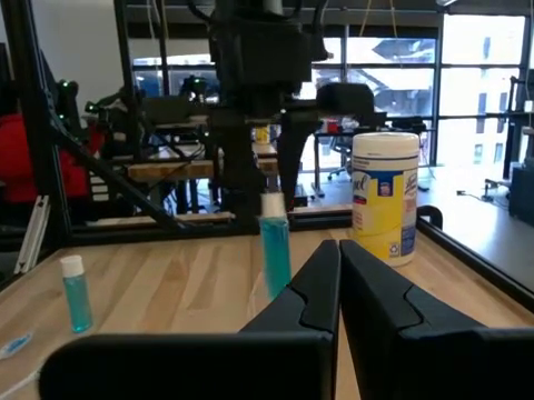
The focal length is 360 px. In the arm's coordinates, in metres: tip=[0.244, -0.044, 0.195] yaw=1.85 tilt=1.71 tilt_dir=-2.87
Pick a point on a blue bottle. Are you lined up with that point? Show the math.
Blue bottle: at (72, 266)
Spot straight below the gripper: below the picture
Gap right in the picture ≈ -0.294 m
Gap up in the picture ≈ 0.292 m
Picture right, in the arm's axes = (cos(yaw), sin(yaw)) = (cos(1.85), sin(1.85)) = (-0.276, 0.961)
Picture up, in the arm's axes = (-sin(yaw), cos(yaw)) = (-0.961, -0.276)
Move = gap right × picture right + gap up × picture up = -0.294 × (-0.276, 0.961) + 0.292 × (-0.961, -0.276) = (-0.199, -0.363) m
Target = tip + move = (0.244, -0.044) + (-0.199, -0.363) = (0.045, -0.407) m
Distance to move = √((-0.199)² + (-0.363)²) = 0.414 m
Lined up (within 0.02 m)? 0.414 ≥ 0.02, so no
